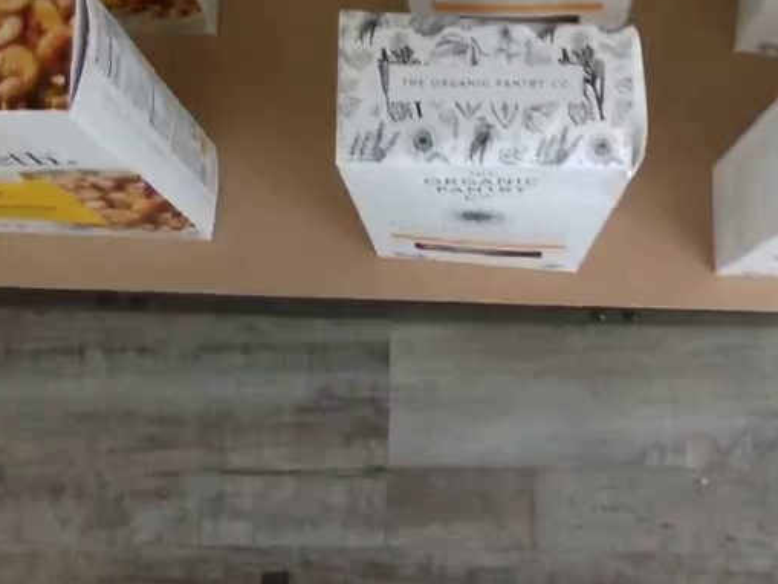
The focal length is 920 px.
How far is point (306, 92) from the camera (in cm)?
56.3
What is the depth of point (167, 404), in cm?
61.6
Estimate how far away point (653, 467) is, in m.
0.602
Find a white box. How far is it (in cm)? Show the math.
Location: (491, 139)
Opposite edges: (336, 134), (643, 151)
Size in pixels = √((643 − 336)² + (151 − 134)²) = 307 px
Actual size ≈ 12.3 cm
Depth = focal length × actual size ÷ size in pixels = 920 × 12.3 ÷ 307 = 36.9 cm
